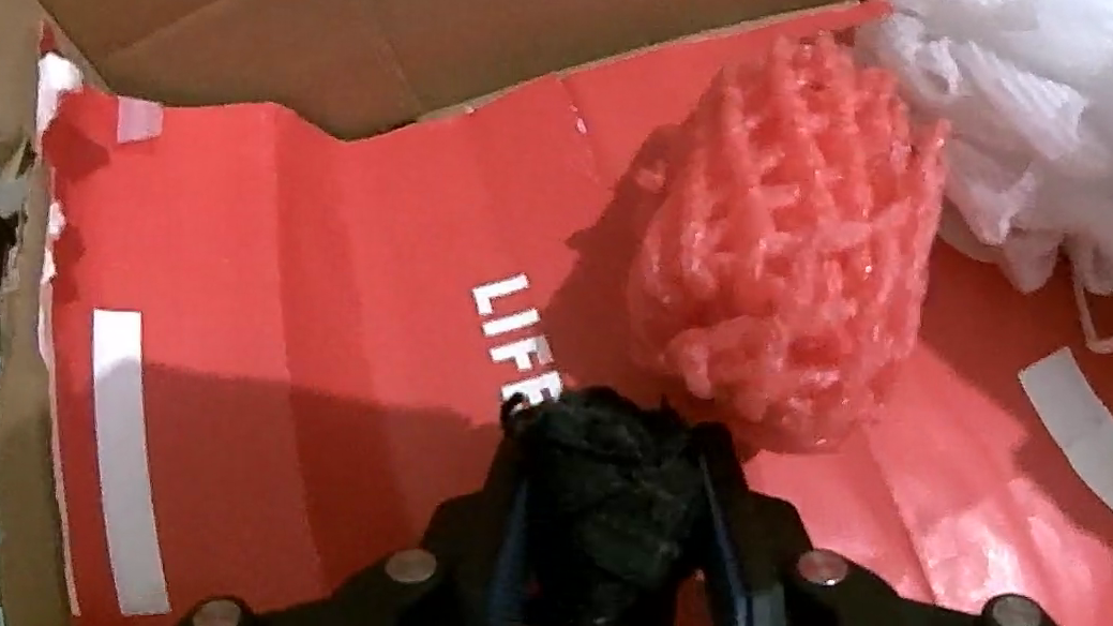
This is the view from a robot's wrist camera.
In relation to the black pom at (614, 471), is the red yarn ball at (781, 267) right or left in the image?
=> Right.
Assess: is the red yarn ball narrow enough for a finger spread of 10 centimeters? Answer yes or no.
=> Yes.
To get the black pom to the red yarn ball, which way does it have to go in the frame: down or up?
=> Up.
